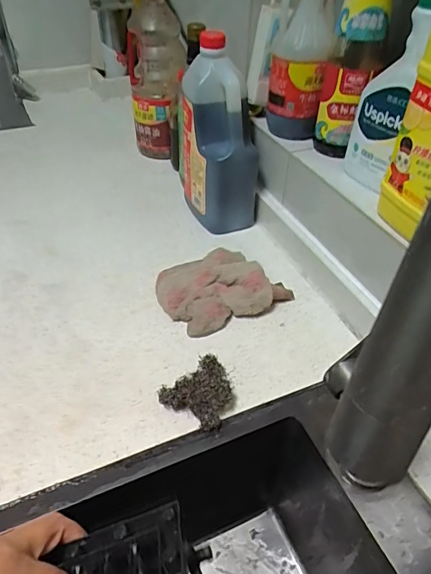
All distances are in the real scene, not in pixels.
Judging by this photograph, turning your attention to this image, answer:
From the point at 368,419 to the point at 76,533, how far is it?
27.5 centimetres

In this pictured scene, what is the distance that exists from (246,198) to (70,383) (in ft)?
1.187

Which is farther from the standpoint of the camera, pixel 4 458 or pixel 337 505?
pixel 337 505

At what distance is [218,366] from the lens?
46.3 cm

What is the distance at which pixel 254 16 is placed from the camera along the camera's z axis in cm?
59.6

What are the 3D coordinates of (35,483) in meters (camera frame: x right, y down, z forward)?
(-0.163, 0.177, 0.393)

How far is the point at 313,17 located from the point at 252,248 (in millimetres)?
313

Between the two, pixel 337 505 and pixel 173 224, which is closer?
pixel 337 505

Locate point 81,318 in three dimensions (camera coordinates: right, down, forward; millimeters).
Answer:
(-162, 38, 530)

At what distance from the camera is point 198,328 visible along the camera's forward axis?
522 millimetres

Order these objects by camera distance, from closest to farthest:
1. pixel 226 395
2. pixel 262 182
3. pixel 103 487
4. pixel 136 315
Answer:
pixel 103 487, pixel 226 395, pixel 136 315, pixel 262 182

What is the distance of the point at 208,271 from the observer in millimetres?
557

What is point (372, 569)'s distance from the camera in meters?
0.409

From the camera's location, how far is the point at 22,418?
0.434 m

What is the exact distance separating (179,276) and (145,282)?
0.152 ft

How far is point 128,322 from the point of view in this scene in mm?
524

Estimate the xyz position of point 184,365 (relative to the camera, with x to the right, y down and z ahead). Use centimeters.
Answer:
(-3.5, 8.8, 48.9)

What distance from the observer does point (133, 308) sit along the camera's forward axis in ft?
1.774

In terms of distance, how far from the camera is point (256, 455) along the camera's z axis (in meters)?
0.455

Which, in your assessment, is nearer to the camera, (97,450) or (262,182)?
(97,450)

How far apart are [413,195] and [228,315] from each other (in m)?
0.242

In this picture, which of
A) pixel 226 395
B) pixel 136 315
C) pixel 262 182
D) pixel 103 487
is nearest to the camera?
pixel 103 487

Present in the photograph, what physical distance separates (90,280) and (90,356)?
127 millimetres
